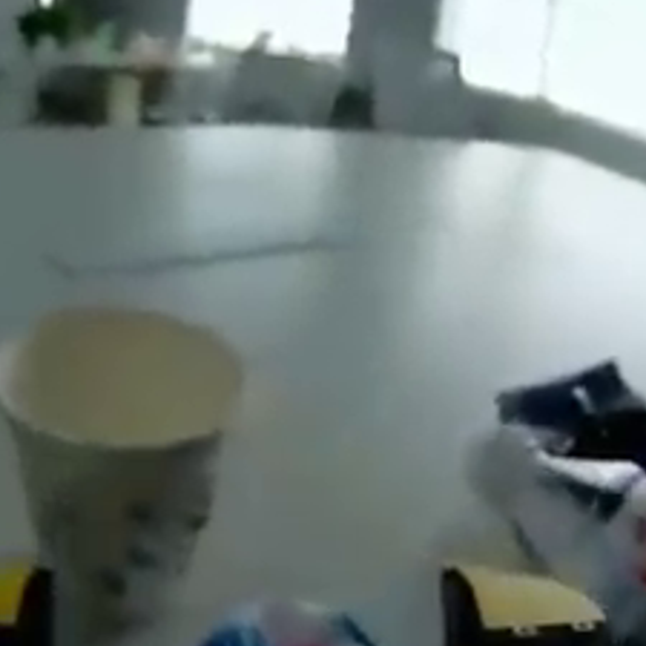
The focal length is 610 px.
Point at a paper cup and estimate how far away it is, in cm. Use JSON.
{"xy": [119, 397], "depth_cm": 19.5}
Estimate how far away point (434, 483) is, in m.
0.259
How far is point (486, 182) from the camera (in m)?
1.021
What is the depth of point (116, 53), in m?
3.273
